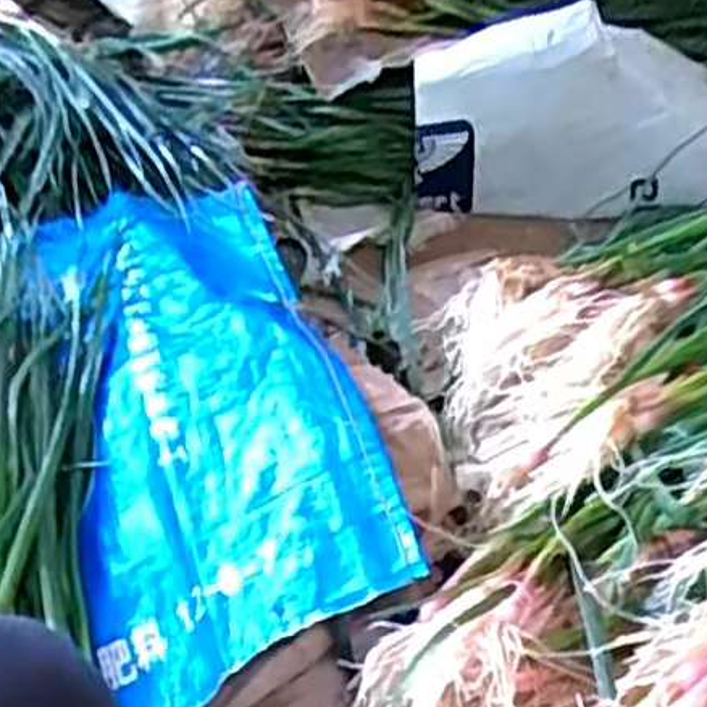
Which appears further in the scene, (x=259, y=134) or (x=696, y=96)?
(x=696, y=96)

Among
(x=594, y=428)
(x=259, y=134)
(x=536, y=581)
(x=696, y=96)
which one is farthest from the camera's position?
(x=696, y=96)

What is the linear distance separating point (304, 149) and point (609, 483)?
2.419ft

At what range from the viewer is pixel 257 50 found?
1.36 meters

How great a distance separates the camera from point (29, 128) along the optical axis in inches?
44.11

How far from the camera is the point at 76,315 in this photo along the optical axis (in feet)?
2.98

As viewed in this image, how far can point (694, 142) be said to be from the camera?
128.9cm

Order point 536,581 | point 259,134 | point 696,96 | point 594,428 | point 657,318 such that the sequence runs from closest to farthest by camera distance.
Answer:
point 536,581 < point 594,428 < point 657,318 < point 259,134 < point 696,96

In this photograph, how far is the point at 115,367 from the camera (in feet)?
2.75

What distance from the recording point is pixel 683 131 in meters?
1.30

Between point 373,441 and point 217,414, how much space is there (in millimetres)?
117

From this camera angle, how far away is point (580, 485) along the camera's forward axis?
0.63 metres

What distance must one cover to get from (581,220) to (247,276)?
545 millimetres

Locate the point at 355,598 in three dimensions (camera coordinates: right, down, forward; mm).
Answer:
(1, 137, 616)

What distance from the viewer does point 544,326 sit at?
85.0cm

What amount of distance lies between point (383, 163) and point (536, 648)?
0.81 m

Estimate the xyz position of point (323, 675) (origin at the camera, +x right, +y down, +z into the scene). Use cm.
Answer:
(-1.9, 20.0, 68.0)

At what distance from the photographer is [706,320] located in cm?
78.9

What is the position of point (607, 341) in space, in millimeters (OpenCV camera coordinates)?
(183, -9, 800)

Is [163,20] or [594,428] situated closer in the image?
[594,428]

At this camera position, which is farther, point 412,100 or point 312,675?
point 412,100

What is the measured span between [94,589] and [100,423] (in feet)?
0.45

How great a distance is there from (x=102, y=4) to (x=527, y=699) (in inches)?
48.24
